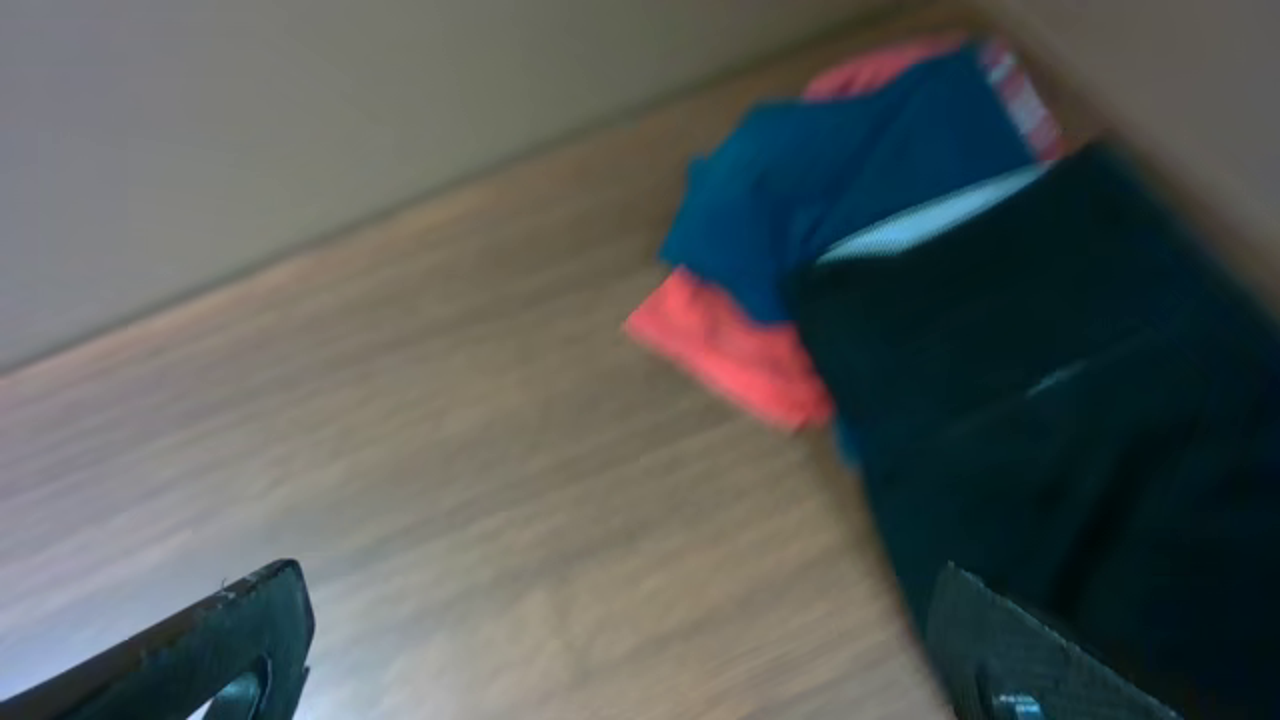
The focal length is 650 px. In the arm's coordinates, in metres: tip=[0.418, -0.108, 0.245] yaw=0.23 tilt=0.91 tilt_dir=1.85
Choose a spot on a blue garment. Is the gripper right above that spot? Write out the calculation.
Blue garment: pixel (861, 171)
Spot straight below the gripper: (665, 665)
Offset right in the picture ≈ 0.119 m
Offset up in the picture ≈ 0.257 m
Picture right, in the arm's axes = (cos(yaw), sin(yaw)) = (cos(0.23), sin(0.23)) = (0.974, 0.228)
Picture up, in the arm's axes = (-sin(yaw), cos(yaw)) = (-0.228, 0.974)
Move = offset right * picture right + offset up * picture up = 0.119 * (0.974, 0.228) + 0.257 * (-0.228, 0.974) = (0.057, 0.277) m
Goal = tip + move = (0.418, -0.108) + (0.057, 0.277) = (0.475, 0.169) m
Distance to move = sqrt(0.057^2 + 0.277^2) = 0.283 m
Lined up (within 0.02 m)? 0.283 >= 0.02, so no
